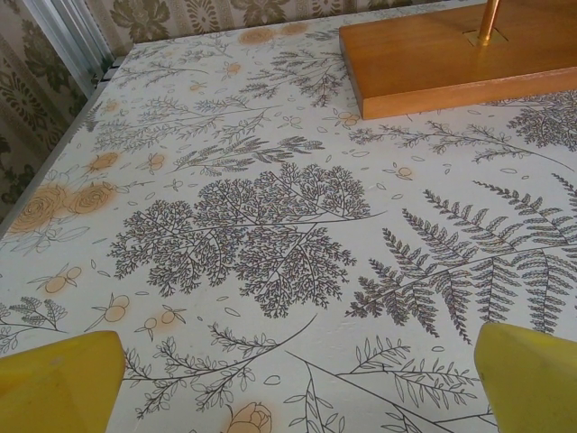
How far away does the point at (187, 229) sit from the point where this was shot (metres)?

0.213 m

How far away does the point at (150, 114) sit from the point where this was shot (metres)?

0.305 m

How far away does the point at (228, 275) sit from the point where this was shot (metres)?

0.188 m

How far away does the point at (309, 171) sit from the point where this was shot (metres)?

0.229 m

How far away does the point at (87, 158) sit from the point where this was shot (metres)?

0.276 m

